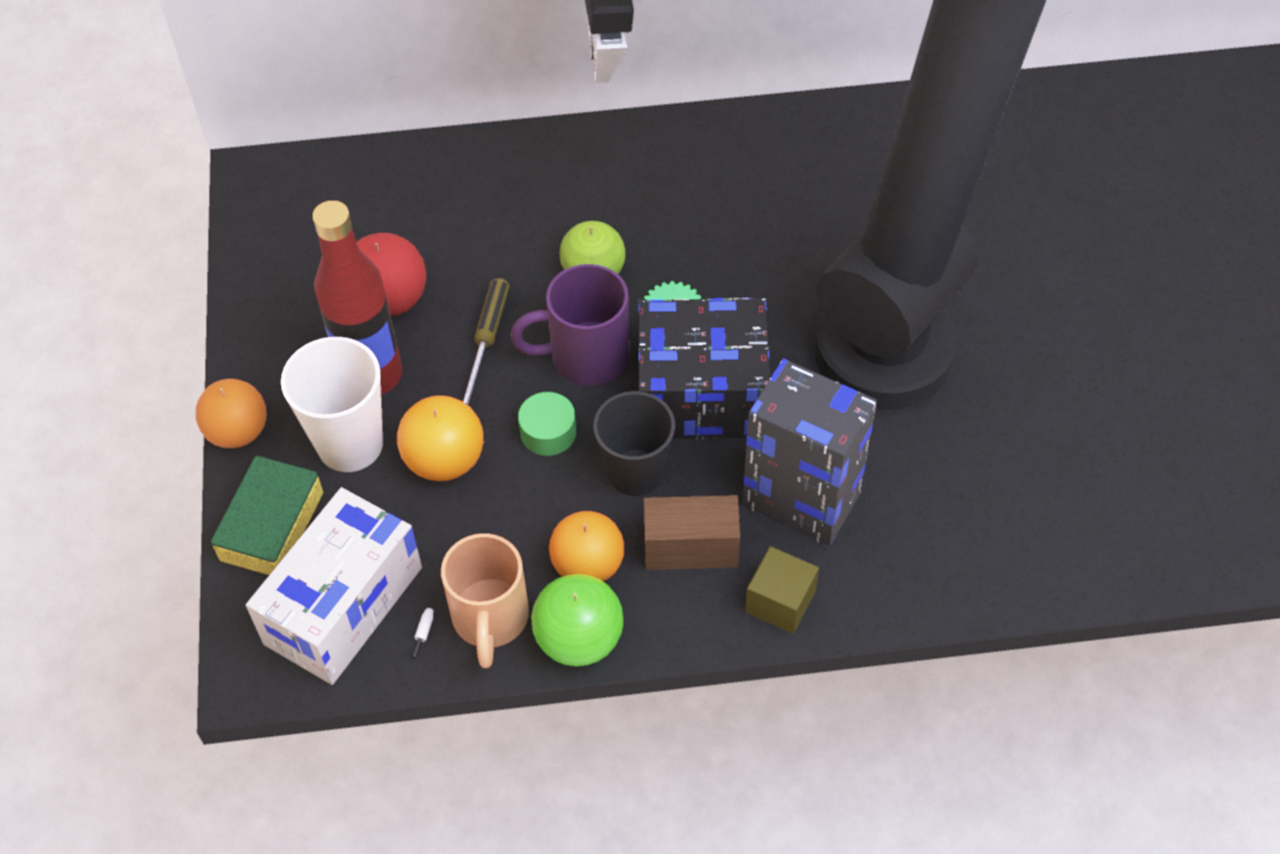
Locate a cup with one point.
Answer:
(334,390)

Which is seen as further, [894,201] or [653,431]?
[653,431]

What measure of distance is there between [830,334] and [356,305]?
1.448 ft

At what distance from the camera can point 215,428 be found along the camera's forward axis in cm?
154.9

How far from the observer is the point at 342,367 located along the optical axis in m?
1.548

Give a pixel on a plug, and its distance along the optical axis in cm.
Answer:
(423, 630), 147.4 cm

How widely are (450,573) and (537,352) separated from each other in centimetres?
26.2

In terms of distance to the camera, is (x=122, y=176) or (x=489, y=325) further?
(x=122, y=176)

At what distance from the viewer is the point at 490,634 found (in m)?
1.454

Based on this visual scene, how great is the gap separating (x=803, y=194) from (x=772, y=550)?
446 millimetres

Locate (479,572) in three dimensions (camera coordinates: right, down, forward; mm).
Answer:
(-140, 127, 1493)

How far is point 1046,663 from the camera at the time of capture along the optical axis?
2373 mm

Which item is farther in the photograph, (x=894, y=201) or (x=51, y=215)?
(x=51, y=215)

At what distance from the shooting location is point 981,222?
1.725m

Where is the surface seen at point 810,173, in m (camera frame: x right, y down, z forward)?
(0.176, -0.261, 1.764)

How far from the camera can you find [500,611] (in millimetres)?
1426

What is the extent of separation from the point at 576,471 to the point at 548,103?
1.577 feet

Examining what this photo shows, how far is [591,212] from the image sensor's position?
174.0cm

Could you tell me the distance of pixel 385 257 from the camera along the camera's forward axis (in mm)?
1617
